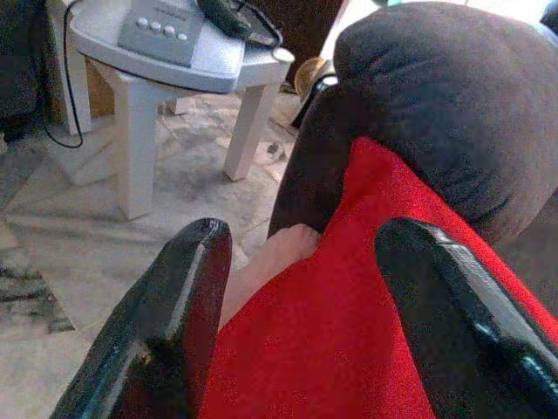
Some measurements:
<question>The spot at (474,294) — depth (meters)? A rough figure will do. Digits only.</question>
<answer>0.06</answer>
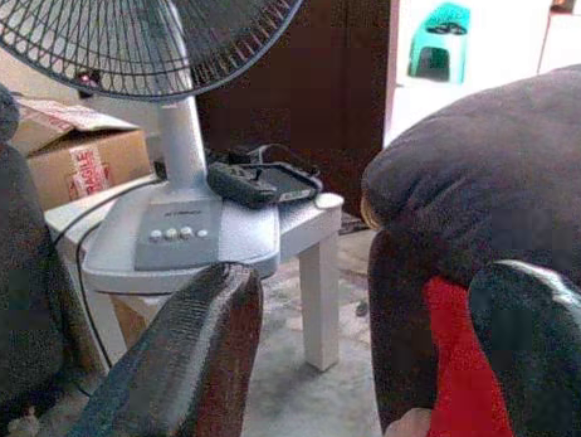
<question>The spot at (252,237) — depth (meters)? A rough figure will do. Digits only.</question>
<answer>0.66</answer>
